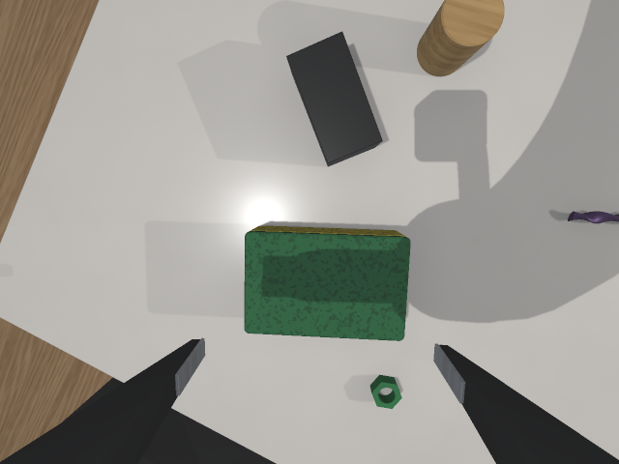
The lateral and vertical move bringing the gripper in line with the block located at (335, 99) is 0.4 inches to the right and 4.4 inches up.
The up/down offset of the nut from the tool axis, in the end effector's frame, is 3.8 inches down.
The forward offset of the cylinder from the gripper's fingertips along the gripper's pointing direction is 2.7 inches.
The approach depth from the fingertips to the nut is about 4.3 inches.
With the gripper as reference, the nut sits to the right.
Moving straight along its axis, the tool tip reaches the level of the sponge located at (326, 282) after 3.2 inches.
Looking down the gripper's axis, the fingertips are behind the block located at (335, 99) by 3.3 inches.
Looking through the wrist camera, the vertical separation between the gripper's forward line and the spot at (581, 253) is 0.5 inches up.
